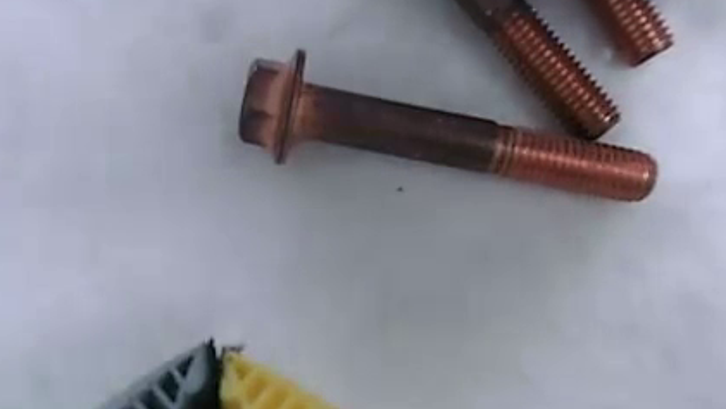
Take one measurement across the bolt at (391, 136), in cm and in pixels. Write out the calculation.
Actual span ≈ 6.5 cm
Edges: (246, 93), (593, 196)
Span in the image = sqrt((593 - 246)^2 + (196 - 93)^2) = 362 px
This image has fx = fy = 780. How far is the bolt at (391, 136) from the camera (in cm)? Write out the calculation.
Distance from the camera = focal length * actual span / span in the image = 780 * 6.5 / 362 = 14.0 cm
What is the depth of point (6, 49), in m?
0.157
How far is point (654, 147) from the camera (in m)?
0.147
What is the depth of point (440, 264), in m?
0.145
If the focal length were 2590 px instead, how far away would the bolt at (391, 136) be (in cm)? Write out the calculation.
Distance from the camera = focal length * actual span / span in the image = 2590 * 6.5 / 362 = 46.5 cm
